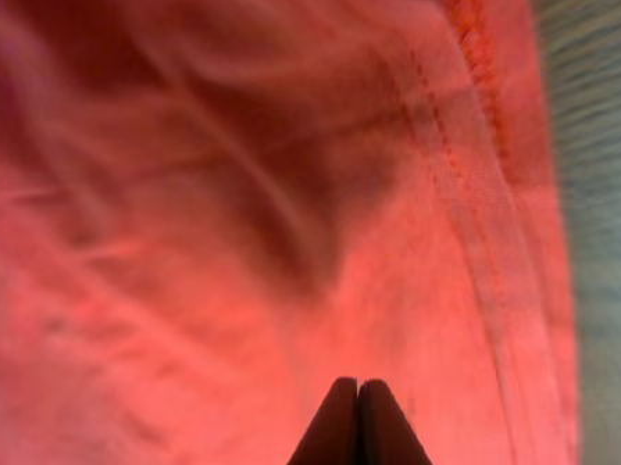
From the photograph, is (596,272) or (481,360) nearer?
(596,272)

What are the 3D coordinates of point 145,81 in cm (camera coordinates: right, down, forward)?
(-4.0, -3.7, 11.4)

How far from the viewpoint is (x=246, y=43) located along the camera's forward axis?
101 mm

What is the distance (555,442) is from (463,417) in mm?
26

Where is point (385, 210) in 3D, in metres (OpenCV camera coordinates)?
(0.018, -0.005, 0.106)

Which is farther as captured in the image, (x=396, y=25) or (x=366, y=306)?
(x=366, y=306)

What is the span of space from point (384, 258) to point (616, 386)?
0.066m

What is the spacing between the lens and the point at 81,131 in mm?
129

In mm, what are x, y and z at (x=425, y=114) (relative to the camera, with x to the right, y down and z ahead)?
(25, -25, 93)

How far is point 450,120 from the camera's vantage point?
0.301ft

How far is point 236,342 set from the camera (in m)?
0.145

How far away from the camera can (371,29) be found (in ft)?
0.295

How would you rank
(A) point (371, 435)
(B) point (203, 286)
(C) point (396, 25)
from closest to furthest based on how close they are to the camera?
(A) point (371, 435) < (C) point (396, 25) < (B) point (203, 286)

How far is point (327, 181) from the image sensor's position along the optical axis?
110mm

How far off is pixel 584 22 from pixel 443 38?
0.081ft

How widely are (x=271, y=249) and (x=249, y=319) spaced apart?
0.090 ft

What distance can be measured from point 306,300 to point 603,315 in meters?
0.075

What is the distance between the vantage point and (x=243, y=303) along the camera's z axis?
0.450ft

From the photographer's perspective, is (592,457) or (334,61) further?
(592,457)

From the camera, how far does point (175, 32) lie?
0.343ft

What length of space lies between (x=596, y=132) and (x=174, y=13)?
92 mm

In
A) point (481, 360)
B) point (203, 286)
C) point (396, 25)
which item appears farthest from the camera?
point (203, 286)

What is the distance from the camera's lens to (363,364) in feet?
0.426
